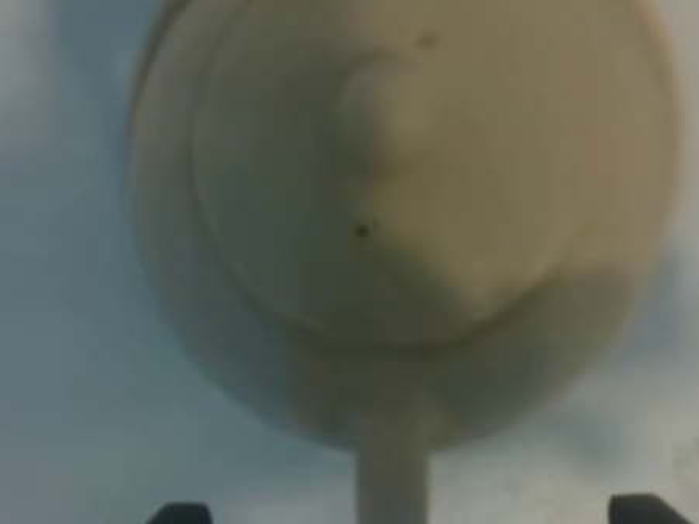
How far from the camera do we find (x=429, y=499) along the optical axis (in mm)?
201

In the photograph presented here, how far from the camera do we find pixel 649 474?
19.7 centimetres

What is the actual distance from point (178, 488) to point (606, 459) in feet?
0.299

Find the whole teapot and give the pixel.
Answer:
(404,178)

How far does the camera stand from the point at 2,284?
20.6 cm

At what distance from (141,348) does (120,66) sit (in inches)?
2.35

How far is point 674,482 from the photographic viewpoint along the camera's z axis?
0.197 m

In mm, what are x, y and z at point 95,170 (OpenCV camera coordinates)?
(-53, -19, 203)

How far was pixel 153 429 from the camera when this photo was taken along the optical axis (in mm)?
205

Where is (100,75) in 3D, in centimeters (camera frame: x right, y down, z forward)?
(-5.2, -3.9, 20.2)

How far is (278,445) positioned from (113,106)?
3.14 inches

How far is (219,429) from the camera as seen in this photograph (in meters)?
0.204

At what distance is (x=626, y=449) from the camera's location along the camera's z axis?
0.197 m

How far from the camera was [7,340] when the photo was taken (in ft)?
0.676

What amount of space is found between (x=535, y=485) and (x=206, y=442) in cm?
7.1
